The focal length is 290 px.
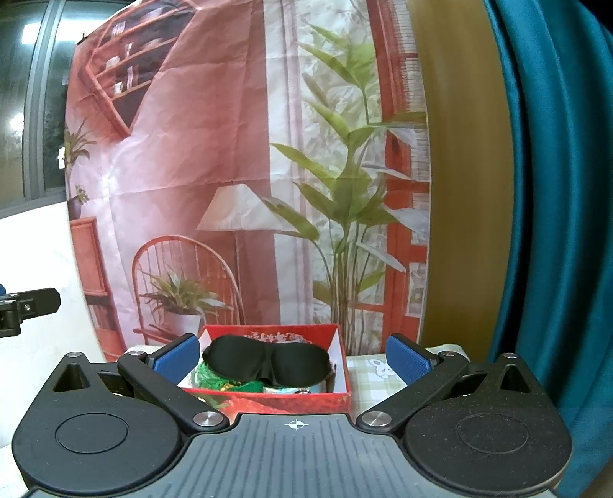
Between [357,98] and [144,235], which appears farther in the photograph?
[144,235]

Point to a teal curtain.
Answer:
(555,230)

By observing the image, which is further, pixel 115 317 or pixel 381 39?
pixel 115 317

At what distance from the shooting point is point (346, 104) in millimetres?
605

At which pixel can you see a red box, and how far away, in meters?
[291,400], 0.424 meters

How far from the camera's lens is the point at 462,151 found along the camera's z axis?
0.589 m

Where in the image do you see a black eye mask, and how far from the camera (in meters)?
(268, 362), 0.512 meters

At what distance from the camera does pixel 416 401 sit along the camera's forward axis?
2.46 inches

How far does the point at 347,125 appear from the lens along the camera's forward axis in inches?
24.46

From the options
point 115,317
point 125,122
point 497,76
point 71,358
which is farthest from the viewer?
point 115,317

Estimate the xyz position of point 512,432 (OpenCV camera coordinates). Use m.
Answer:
(0.048, 0.036, 0.041)

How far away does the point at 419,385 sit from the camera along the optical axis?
0.070m

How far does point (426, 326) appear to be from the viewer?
0.742m

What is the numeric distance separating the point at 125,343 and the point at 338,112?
1.133 metres

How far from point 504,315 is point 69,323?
1672mm

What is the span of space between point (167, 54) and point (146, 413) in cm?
96.2

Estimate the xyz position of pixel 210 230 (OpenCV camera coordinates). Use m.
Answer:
(-0.242, -0.109, 0.773)

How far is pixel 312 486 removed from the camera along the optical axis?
0.039 meters

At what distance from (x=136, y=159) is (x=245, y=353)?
68.3 centimetres

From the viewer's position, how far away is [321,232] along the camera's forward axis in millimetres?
718
